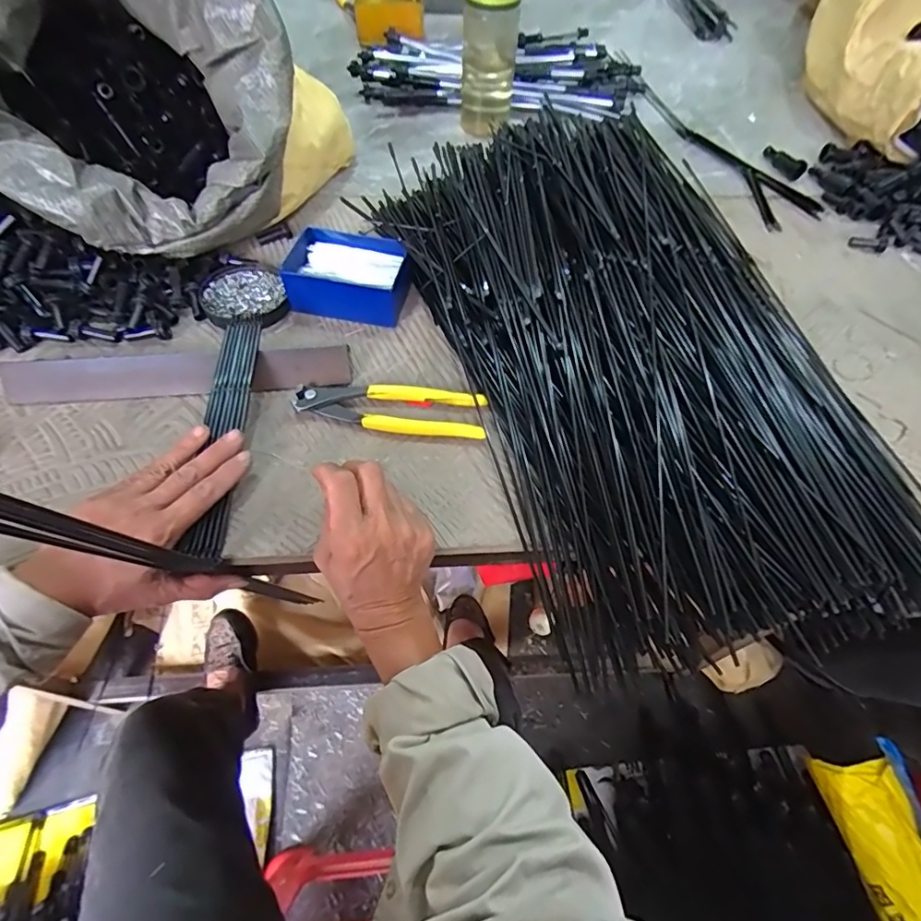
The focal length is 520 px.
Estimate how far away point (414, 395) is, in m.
0.431
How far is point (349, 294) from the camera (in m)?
0.482
